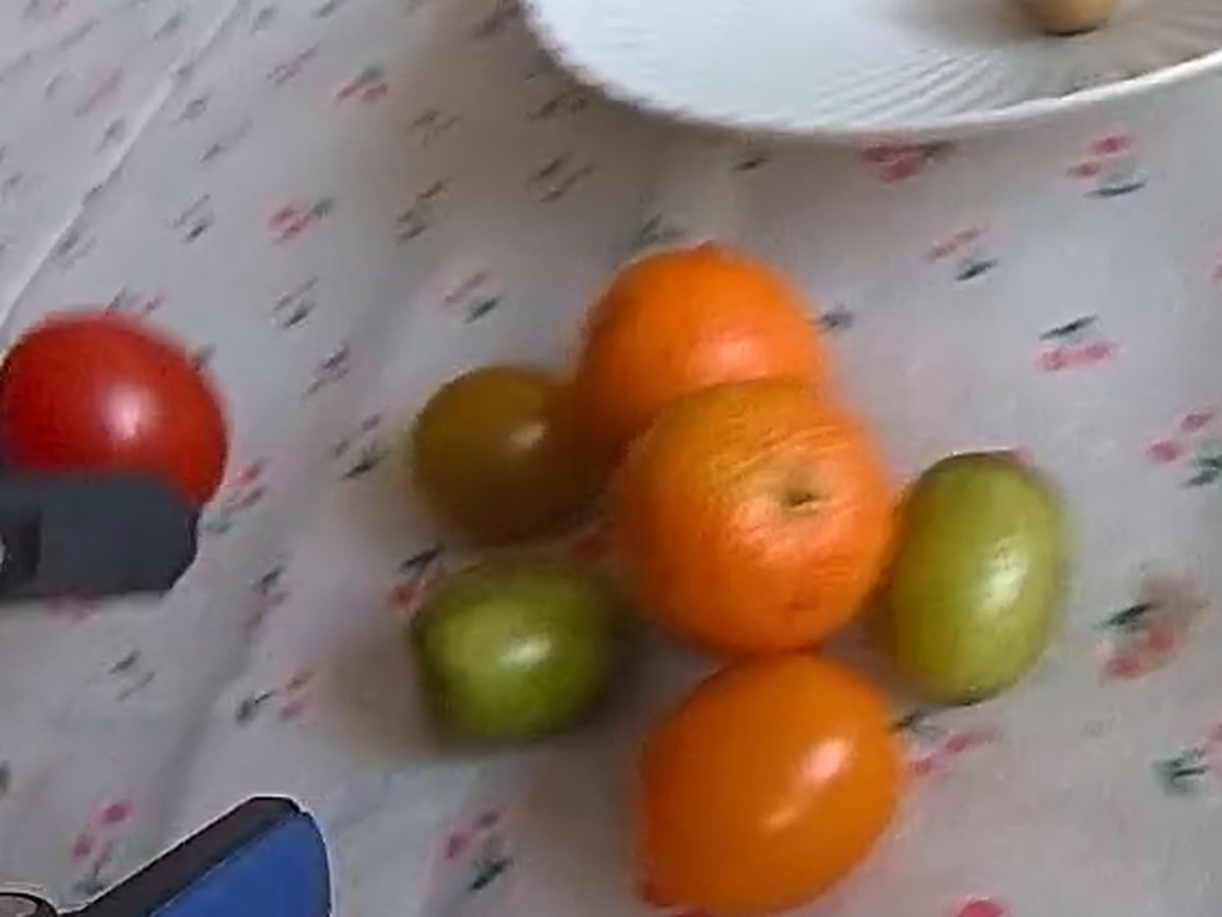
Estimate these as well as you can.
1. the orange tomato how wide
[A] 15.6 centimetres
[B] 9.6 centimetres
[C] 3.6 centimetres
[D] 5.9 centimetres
C
